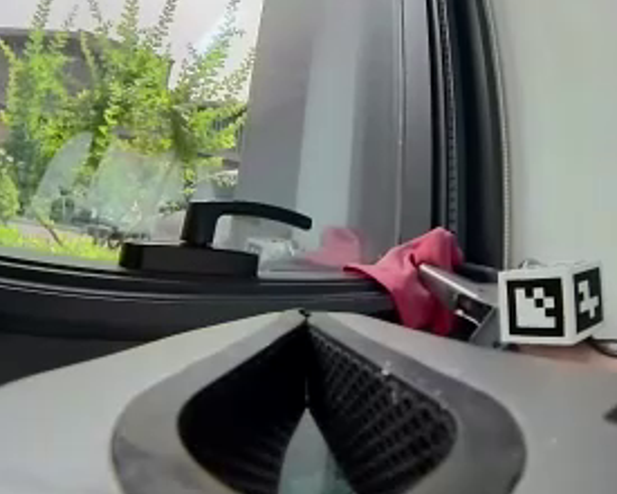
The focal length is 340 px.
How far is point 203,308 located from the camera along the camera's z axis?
0.765 ft

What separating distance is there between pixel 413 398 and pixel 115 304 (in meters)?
0.183

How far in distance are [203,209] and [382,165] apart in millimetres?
356

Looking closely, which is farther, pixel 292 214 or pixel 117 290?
pixel 292 214

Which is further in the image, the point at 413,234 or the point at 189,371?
the point at 413,234

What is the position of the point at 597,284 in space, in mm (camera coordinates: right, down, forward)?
(259, 50, 264)

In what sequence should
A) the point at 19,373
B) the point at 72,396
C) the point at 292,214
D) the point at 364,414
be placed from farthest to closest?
the point at 292,214 > the point at 19,373 > the point at 364,414 > the point at 72,396

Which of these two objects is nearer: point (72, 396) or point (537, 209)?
point (72, 396)

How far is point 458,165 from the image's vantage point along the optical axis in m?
0.451

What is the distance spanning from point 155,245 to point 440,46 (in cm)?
49.3

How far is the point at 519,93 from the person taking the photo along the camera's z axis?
0.430 metres

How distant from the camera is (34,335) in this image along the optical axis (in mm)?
177

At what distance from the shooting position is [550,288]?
263 millimetres

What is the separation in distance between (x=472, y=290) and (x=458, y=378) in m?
0.300

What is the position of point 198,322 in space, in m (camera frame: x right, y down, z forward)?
(-0.073, 0.053, 0.230)

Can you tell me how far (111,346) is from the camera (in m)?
0.206

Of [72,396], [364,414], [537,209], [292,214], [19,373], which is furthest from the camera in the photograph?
[537,209]

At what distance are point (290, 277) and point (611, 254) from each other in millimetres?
394

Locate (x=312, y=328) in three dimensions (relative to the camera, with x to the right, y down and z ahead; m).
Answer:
(0.001, 0.026, 0.110)

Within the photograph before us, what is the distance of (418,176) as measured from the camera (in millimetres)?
480

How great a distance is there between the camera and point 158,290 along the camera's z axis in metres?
0.233

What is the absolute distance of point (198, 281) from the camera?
0.839 ft

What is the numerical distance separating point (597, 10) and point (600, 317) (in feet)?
1.366
